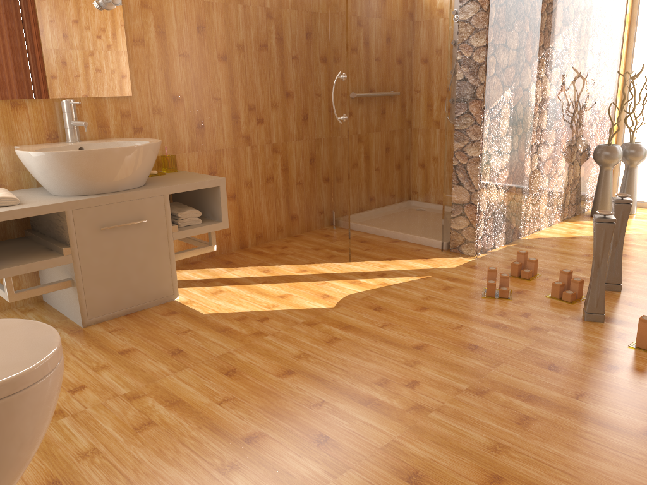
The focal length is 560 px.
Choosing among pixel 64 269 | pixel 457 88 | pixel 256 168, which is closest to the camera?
pixel 64 269

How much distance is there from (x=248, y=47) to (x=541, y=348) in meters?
2.41

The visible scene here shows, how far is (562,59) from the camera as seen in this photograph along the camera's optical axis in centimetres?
364

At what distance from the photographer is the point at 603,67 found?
4135 millimetres

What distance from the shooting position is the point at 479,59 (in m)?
3.05

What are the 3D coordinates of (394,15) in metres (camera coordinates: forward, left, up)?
(4.29, -0.54, 1.74)

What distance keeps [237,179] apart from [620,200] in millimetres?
2145

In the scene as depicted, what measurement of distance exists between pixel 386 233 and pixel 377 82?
4.09 feet

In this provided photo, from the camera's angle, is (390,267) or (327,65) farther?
(327,65)

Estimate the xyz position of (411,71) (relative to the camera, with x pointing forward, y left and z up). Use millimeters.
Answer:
(4546, -710, 1386)

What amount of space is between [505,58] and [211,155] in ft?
5.86

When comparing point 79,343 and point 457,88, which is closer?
point 79,343

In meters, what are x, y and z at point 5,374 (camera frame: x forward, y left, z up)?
(1.03, 0.58, -0.24)

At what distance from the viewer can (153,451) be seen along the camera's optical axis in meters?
1.62

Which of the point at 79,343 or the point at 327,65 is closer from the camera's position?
the point at 79,343

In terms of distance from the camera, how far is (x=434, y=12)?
431 centimetres

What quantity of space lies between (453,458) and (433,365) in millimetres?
535

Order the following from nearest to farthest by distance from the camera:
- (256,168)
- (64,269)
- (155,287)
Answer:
1. (64,269)
2. (155,287)
3. (256,168)

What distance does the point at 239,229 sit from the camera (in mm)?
3612

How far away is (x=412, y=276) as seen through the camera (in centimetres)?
305

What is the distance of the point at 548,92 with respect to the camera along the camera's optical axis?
358 centimetres

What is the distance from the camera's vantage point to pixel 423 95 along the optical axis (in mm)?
4535

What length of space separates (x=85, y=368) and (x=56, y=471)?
2.02ft
